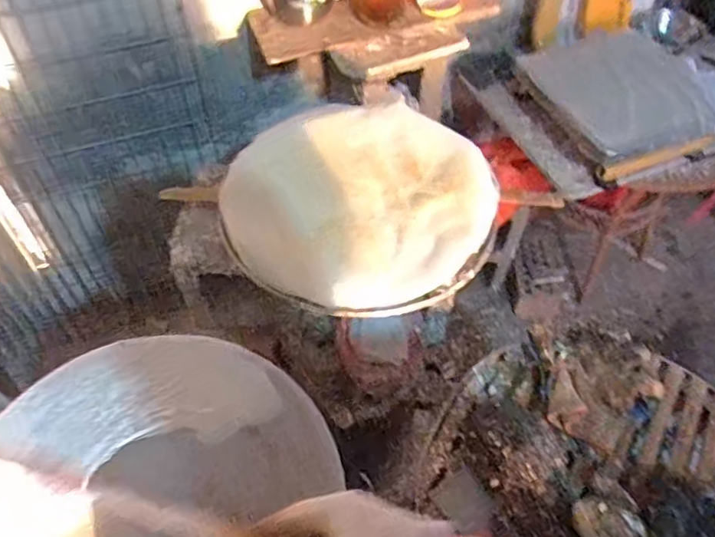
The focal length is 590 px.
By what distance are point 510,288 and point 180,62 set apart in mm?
1087

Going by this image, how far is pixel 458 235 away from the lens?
0.77 meters

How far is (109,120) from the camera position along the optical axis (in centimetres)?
128.3

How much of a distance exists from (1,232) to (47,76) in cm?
42.8

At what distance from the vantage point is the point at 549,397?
2.295ft

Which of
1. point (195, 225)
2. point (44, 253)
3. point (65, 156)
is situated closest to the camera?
point (195, 225)

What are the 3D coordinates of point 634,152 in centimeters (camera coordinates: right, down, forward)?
(54.9, -23.0, 117.9)

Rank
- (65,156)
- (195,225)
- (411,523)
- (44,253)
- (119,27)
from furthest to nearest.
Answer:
(44,253) → (65,156) → (119,27) → (195,225) → (411,523)

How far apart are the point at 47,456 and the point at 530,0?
4.648 ft

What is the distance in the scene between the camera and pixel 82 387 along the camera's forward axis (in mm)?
605

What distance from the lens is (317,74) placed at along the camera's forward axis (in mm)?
1383

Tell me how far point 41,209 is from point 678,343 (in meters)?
1.80

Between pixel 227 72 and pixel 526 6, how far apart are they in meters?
0.75

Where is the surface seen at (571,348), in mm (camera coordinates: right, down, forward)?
(262, 98, 726)

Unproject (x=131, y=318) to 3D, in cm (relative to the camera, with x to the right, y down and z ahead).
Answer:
(-66.0, 14.6, 168.6)

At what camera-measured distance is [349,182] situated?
833mm

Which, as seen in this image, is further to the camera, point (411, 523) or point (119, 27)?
point (119, 27)

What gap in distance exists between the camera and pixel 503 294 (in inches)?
68.86

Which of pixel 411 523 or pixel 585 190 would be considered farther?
pixel 585 190

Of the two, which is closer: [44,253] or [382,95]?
[382,95]

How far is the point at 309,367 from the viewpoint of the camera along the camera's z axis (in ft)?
3.00

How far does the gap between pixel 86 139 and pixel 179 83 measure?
246mm

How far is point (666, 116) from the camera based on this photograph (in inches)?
47.97
